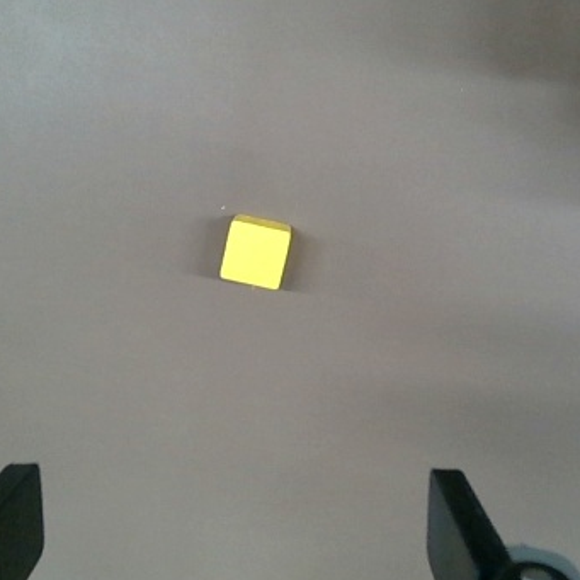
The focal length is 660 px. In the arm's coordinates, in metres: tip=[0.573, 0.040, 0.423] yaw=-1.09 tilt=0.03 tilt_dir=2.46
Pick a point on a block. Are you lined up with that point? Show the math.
Block: pixel (255, 255)
Spot straight below the gripper: (279, 260)
Offset right in the picture: about -0.019 m
Offset up in the picture: about 0.004 m
Picture right, in the arm's axes = (cos(yaw), sin(yaw)) = (cos(-1.09), sin(-1.09)) = (0.462, -0.887)
Picture up, in the arm's axes = (-sin(yaw), cos(yaw)) = (0.887, 0.462)
Move = offset right * picture right + offset up * picture up = -0.019 * (0.462, -0.887) + 0.004 * (0.887, 0.462) = (-0.005, 0.019) m
Target = tip + move = (0.573, 0.040) + (-0.005, 0.019) = (0.568, 0.059) m
Length of the move = sqrt((-0.005)^2 + 0.019^2) = 0.01965 m
Lined up (within 0.02 m)? 0.01965 < 0.02, so yes
